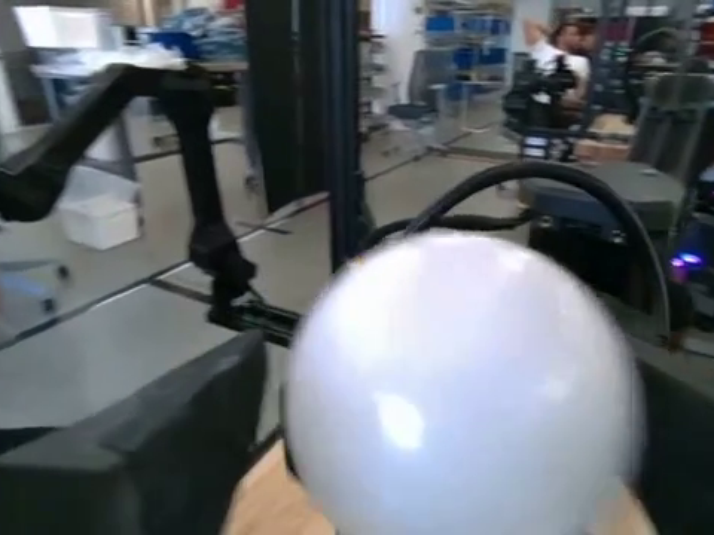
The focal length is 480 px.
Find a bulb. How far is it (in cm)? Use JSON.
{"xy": [463, 407], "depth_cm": 7.2}
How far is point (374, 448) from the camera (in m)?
0.075
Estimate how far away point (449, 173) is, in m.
4.138
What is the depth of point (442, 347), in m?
0.076
